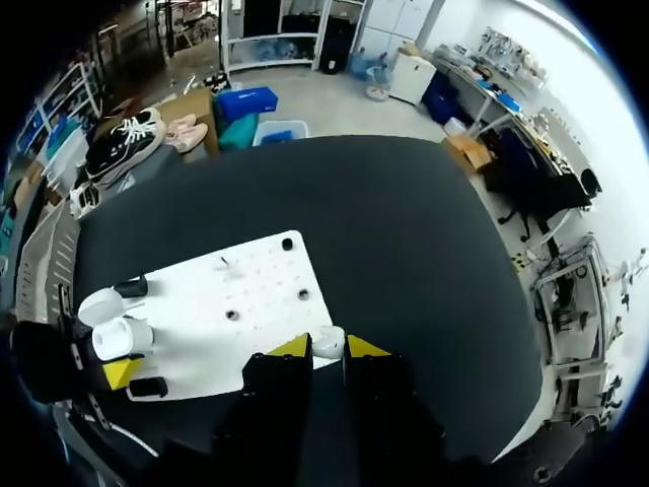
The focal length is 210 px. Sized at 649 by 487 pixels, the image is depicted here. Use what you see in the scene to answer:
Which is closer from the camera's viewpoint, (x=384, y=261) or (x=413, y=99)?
(x=384, y=261)

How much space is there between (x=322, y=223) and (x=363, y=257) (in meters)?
0.067

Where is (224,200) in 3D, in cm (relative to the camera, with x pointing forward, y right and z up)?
(26.6, -14.5, 7.6)

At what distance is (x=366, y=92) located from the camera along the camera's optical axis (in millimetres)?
1796

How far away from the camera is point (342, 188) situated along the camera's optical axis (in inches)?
11.89

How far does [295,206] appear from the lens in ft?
0.912

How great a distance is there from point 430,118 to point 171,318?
9.201 feet

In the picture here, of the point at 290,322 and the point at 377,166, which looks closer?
the point at 290,322

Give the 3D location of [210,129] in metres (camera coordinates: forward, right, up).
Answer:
(0.783, -0.569, 0.603)

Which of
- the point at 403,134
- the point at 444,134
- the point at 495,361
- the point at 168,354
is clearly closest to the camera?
the point at 168,354

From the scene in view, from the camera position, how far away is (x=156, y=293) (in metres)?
0.197

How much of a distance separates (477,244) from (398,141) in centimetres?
25.3

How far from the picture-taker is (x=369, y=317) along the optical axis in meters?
0.237

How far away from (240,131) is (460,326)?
1.221 metres

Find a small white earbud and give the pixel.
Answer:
(327, 341)

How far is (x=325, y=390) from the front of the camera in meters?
0.199

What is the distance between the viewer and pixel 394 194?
0.315 m

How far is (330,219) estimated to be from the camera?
10.94 inches
